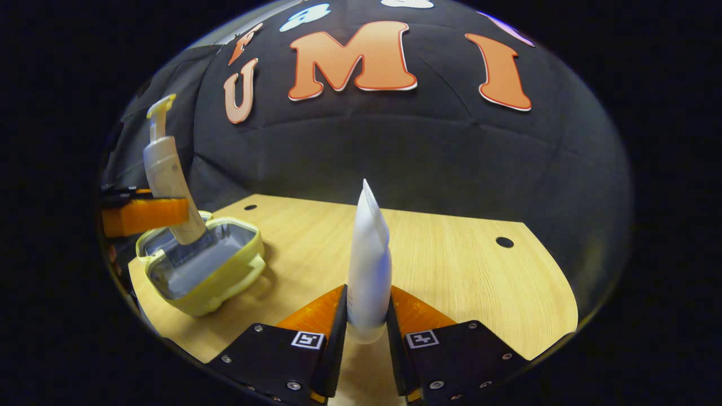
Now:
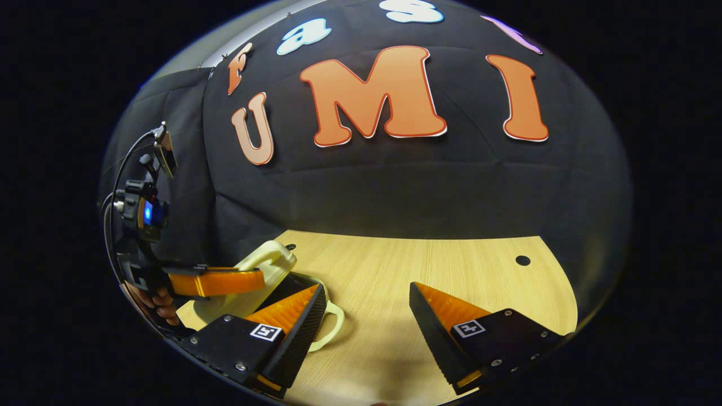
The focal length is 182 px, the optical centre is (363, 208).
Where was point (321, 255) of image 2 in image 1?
[277, 215]
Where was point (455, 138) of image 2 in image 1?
[426, 94]
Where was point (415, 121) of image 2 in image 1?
[385, 76]
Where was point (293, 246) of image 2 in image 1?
[253, 206]
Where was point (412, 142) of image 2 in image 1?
[382, 96]
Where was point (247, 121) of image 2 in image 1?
[237, 84]
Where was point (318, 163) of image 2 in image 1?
[289, 117]
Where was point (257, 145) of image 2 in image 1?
[239, 104]
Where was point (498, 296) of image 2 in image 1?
[474, 278]
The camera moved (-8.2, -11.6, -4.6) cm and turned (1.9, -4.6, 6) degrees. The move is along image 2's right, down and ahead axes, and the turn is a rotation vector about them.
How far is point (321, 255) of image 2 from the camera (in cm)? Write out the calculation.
Match in image 1: (277, 215)
Lens distortion: too large to triangulate
Depth ≈ 60.6 cm
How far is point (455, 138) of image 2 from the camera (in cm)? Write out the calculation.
Match in image 1: (426, 94)
Lens distortion: too large to triangulate
Depth ≈ 37.6 cm
